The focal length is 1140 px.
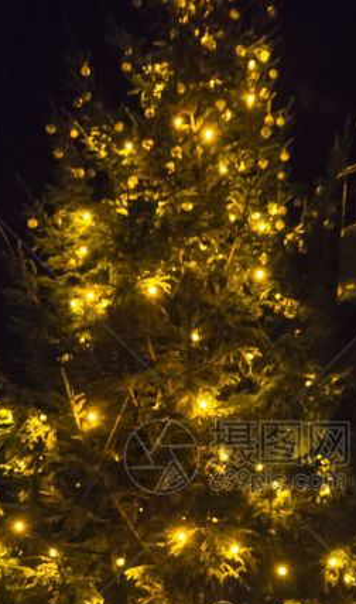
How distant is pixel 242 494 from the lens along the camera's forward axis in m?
9.09

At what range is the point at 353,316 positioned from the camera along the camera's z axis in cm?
1454

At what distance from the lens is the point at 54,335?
985 centimetres

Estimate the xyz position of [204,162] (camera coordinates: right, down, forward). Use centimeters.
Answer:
(23, -116, 989)

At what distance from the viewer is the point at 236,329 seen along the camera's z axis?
31.5ft

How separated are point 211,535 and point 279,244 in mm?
2623

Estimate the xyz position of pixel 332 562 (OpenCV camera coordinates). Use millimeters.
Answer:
(1277, 2144, 9186)

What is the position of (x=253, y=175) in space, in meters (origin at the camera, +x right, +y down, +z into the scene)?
(0.66, -1.08, 10.03)

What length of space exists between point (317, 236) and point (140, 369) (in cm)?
201

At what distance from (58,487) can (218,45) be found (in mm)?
4021

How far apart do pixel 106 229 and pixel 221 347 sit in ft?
4.58

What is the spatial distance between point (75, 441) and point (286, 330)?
2123mm

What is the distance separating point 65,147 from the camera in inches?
395

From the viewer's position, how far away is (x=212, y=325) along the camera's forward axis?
9615mm

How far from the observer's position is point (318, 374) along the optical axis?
9637mm

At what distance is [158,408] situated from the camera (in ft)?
31.0

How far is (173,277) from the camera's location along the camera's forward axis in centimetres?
965

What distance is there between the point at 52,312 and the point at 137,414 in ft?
3.90
